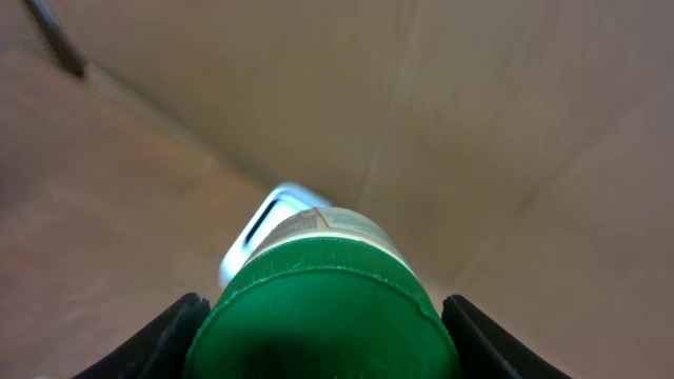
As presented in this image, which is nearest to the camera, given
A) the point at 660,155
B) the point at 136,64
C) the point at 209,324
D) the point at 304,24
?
the point at 209,324

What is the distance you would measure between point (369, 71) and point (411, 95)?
0.04m

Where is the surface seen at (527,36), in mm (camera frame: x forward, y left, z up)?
(222, -127, 100)

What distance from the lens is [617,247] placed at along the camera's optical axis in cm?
29.3

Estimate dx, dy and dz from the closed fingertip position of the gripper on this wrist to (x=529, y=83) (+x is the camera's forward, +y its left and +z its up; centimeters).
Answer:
(14.7, -13.9, 10.9)

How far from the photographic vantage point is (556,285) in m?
0.36

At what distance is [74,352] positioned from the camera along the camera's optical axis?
1.185ft

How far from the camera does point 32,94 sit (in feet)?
1.92

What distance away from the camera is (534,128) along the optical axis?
261mm

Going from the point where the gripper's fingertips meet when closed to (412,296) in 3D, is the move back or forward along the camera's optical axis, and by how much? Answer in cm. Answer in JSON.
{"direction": "back", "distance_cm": 2.2}

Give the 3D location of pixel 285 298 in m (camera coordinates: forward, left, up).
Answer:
(0.071, 0.010, -0.023)

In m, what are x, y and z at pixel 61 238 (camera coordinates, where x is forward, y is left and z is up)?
(0.435, 0.351, -0.065)

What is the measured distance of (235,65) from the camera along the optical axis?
40.4 cm

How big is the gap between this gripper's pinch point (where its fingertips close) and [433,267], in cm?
38.6

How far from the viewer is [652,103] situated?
0.21 metres

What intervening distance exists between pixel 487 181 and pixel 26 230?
556 mm

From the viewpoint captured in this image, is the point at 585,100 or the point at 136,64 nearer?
the point at 585,100

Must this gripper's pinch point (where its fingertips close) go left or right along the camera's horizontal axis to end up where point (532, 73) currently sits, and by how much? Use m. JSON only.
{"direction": "right", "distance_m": 0.138}

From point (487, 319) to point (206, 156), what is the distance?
0.52 meters

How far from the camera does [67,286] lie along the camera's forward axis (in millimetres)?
400

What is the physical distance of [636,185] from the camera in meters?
0.25

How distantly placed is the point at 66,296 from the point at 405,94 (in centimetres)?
43.9

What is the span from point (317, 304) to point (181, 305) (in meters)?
0.04

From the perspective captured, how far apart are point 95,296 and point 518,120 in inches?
18.85

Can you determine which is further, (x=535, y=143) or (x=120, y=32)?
(x=120, y=32)

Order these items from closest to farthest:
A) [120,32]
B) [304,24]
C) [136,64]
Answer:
1. [304,24]
2. [120,32]
3. [136,64]
